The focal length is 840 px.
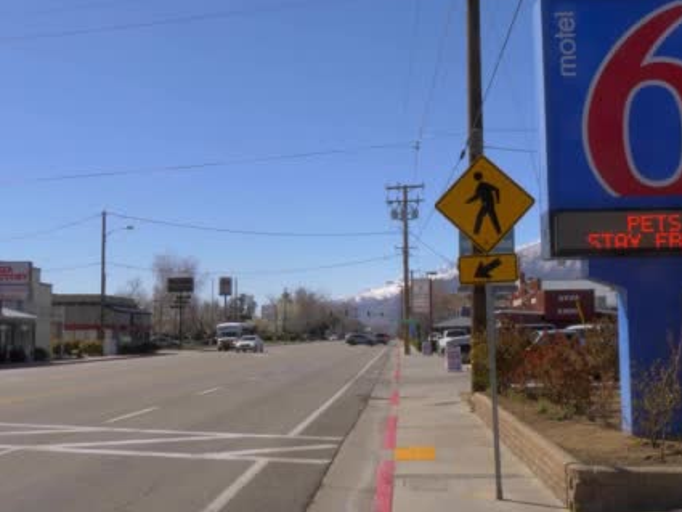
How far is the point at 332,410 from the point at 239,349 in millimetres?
55972

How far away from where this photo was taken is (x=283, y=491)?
950 centimetres

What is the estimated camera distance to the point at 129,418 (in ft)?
54.5

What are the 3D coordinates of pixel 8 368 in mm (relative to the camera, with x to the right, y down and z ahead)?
(-17381, 5880, 43791)

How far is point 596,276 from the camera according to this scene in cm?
1064

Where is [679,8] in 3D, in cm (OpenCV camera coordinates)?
(435, -317, 1087)

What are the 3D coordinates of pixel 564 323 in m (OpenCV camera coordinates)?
(16.54, 5.00, 62.53)

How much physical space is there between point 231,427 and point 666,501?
9144 mm

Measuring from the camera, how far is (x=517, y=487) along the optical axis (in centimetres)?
931

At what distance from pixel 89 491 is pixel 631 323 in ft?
22.2

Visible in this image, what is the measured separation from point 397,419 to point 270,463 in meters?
6.24

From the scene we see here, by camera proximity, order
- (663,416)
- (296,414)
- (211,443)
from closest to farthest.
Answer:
(663,416), (211,443), (296,414)

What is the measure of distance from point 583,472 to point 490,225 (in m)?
2.74

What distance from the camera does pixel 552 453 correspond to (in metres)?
8.96

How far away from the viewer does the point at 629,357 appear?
34.5ft

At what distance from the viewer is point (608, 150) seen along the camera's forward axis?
1084 centimetres

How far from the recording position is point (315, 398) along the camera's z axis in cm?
2246

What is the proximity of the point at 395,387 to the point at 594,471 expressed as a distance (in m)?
19.8

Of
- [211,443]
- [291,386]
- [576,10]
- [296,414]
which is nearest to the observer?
[576,10]

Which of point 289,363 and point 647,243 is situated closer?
point 647,243

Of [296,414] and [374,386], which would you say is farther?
[374,386]

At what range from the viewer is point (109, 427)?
14966mm

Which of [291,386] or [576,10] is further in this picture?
[291,386]
